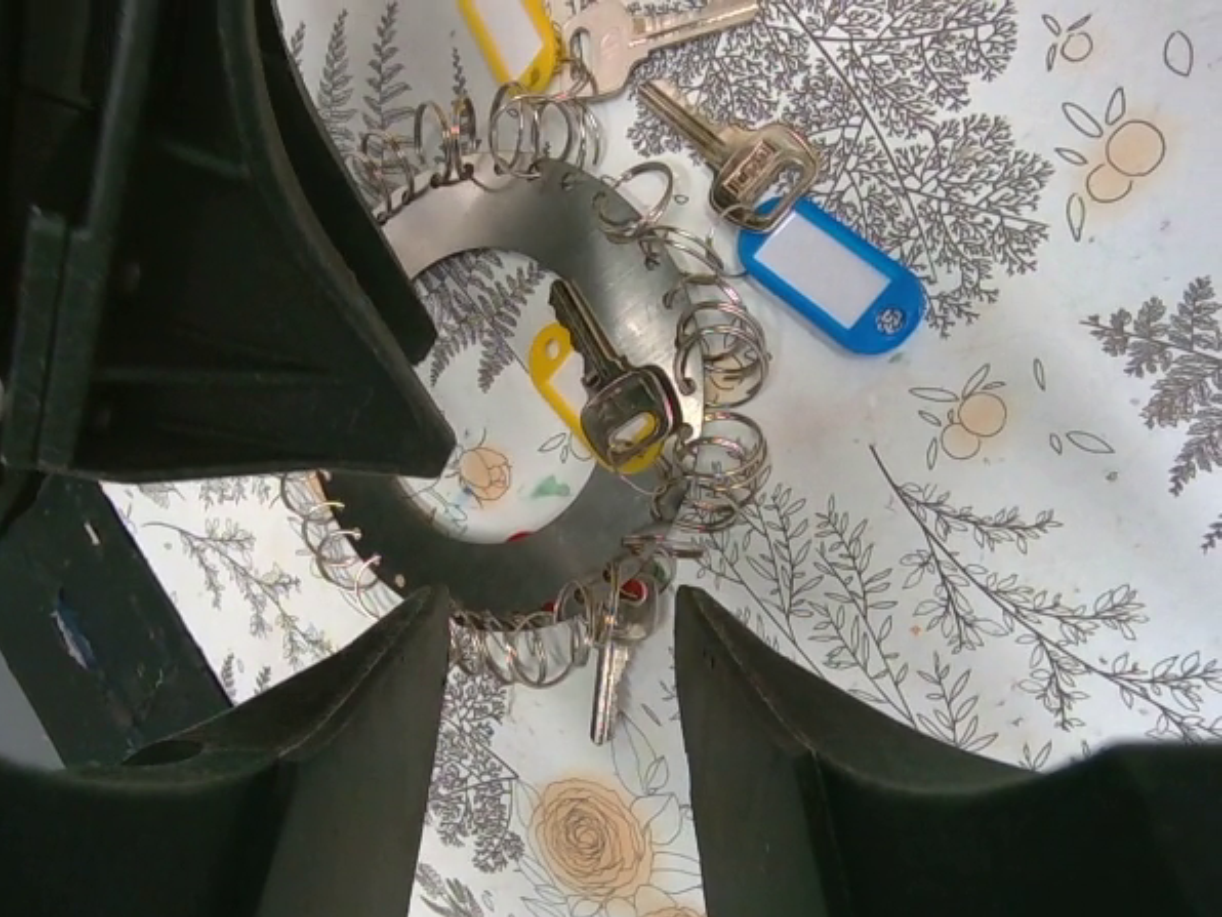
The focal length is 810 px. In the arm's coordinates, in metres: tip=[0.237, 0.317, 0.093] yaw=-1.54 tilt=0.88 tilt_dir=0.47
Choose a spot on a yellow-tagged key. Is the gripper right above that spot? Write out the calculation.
Yellow-tagged key: pixel (513, 29)
Spot straight below the gripper: (697, 546)
Offset right in the picture ≈ -0.054 m
Offset up in the picture ≈ 0.143 m
Picture right, in the arm's axes = (cos(yaw), sin(yaw)) = (cos(-1.54), sin(-1.54)) = (0.031, -1.000)
Picture up, in the arm's axes = (-sin(yaw), cos(yaw)) = (1.000, 0.031)
Move = offset right × picture right + offset up × picture up = -0.054 × (0.031, -1.000) + 0.143 × (1.000, 0.031) = (0.141, 0.058) m
New position = tip + move = (0.237, 0.317) + (0.141, 0.058) = (0.378, 0.375) m
Distance to move = √(0.141² + 0.058²) = 0.152 m
Lined up (within 0.02 m)? 0.152 ≥ 0.02, so no
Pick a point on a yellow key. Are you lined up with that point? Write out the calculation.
Yellow key: pixel (550, 349)
Spot straight below the gripper: (697, 546)
Offset right in the picture ≈ -0.043 m
Offset up in the picture ≈ 0.054 m
Picture right, in the arm's axes = (cos(yaw), sin(yaw)) = (cos(-1.54), sin(-1.54)) = (0.031, -1.000)
Picture up, in the arm's axes = (-sin(yaw), cos(yaw)) = (1.000, 0.031)
Move = offset right × picture right + offset up × picture up = -0.043 × (0.031, -1.000) + 0.054 × (1.000, 0.031) = (0.053, 0.045) m
New position = tip + move = (0.237, 0.317) + (0.053, 0.045) = (0.290, 0.362) m
Distance to move = √(0.053² + 0.045²) = 0.070 m
Lined up (within 0.02 m)? 0.070 ≥ 0.02, so no
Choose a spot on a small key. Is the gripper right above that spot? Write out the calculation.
Small key: pixel (751, 158)
Spot straight below the gripper: (697, 546)
Offset right in the picture ≈ 0.014 m
Offset up in the picture ≈ 0.099 m
Picture right, in the arm's axes = (cos(yaw), sin(yaw)) = (cos(-1.54), sin(-1.54)) = (0.031, -1.000)
Picture up, in the arm's axes = (-sin(yaw), cos(yaw)) = (1.000, 0.031)
Move = offset right × picture right + offset up × picture up = 0.014 × (0.031, -1.000) + 0.099 × (1.000, 0.031) = (0.099, -0.011) m
New position = tip + move = (0.237, 0.317) + (0.099, -0.011) = (0.336, 0.306) m
Distance to move = √(0.099² + (-0.011)²) = 0.100 m
Lined up (within 0.02 m)? 0.100 ≥ 0.02, so no
